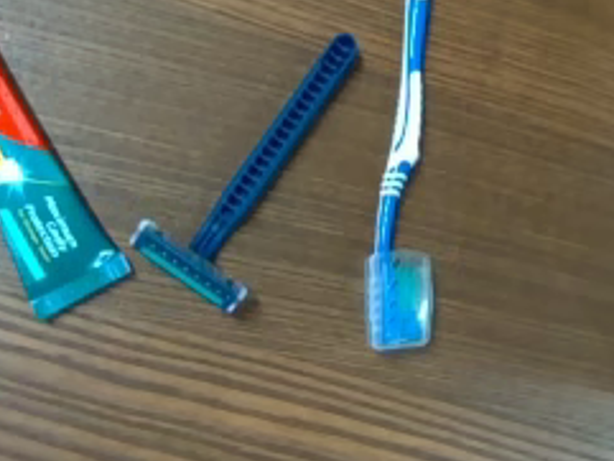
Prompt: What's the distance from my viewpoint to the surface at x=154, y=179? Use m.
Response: Around 0.309 m.

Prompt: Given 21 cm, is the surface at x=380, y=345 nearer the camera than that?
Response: Nope

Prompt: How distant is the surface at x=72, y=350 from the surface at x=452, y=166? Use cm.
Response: It's about 15.7 cm.

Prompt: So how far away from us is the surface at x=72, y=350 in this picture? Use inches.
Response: It's 11.8 in away.

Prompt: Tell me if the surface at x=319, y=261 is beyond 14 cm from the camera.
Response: Yep

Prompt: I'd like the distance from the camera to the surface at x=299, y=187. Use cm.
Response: Depth: 31.8 cm.

